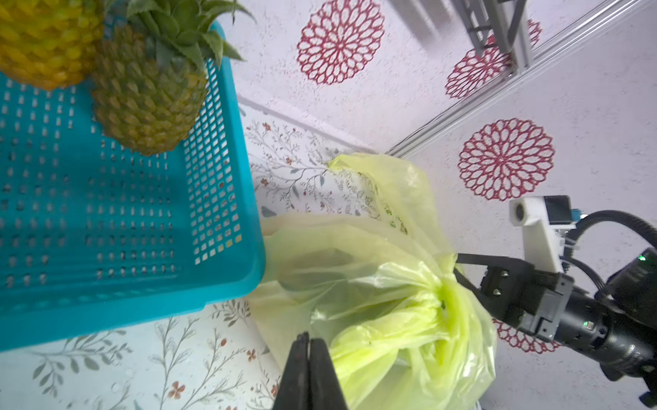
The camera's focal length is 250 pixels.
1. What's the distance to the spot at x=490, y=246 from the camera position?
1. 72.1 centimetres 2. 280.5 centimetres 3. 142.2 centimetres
1.
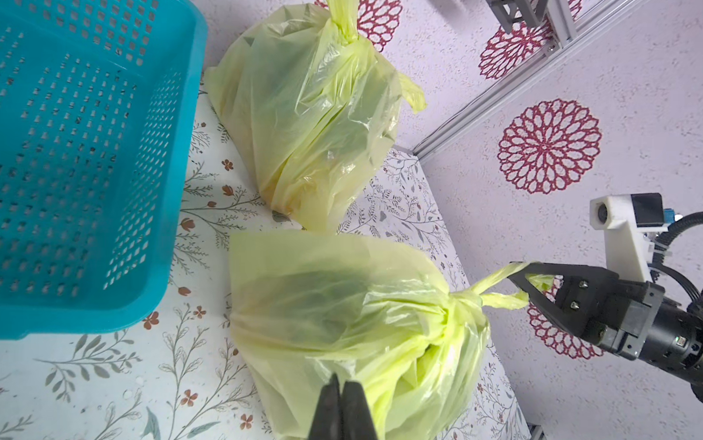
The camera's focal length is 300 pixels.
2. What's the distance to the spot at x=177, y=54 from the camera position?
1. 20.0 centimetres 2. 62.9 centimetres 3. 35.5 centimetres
3.
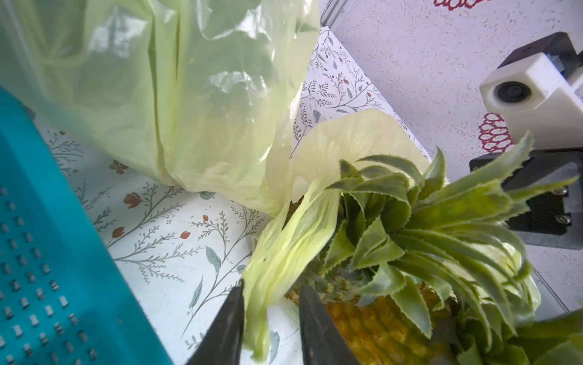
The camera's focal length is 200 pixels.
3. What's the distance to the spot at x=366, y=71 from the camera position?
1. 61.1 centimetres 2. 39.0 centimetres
1.
